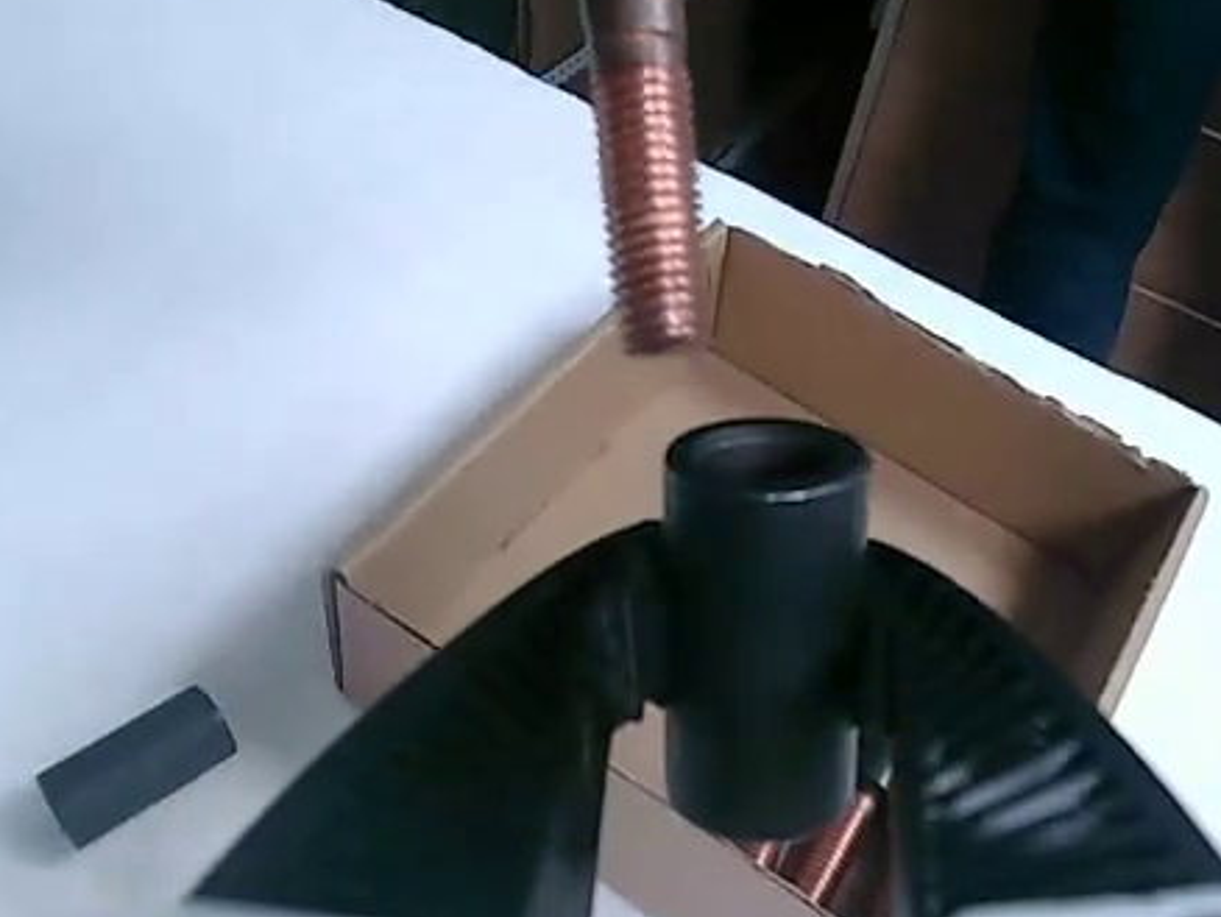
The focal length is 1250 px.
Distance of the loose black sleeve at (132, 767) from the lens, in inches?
10.3in from the camera.
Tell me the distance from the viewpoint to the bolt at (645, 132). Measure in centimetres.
Approximately 11.7cm.
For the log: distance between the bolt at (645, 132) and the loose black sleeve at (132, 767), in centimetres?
Looks like 21.5cm.
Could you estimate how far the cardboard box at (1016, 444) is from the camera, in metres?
About 0.352m.
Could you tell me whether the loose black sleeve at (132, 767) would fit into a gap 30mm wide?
yep
